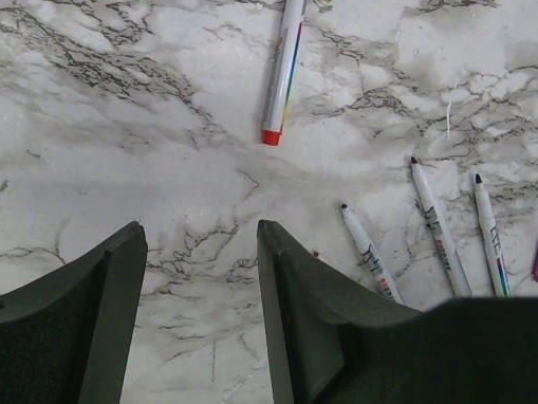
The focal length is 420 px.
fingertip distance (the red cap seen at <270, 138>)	86 mm
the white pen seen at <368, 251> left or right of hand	Right
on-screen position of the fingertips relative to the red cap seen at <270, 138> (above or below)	Below
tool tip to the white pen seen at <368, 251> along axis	49 mm
